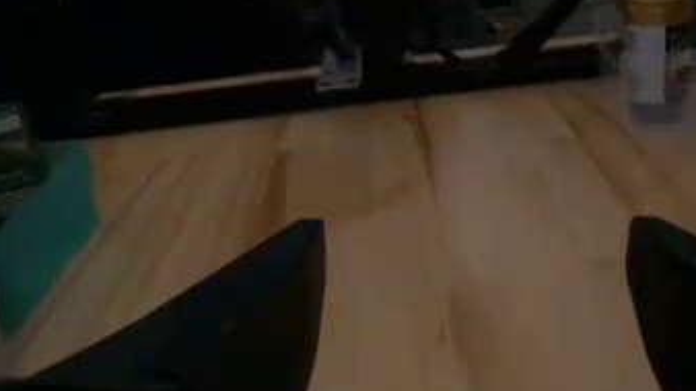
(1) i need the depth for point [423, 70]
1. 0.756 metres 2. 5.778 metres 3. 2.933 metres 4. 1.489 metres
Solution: 1. 0.756 metres
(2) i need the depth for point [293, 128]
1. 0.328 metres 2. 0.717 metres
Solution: 2. 0.717 metres
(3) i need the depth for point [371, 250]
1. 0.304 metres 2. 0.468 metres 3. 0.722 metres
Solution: 2. 0.468 metres
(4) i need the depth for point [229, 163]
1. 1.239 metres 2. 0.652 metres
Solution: 2. 0.652 metres
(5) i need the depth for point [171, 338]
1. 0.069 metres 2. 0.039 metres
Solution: 1. 0.069 metres
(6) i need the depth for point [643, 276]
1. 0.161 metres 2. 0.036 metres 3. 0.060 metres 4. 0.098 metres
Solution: 4. 0.098 metres
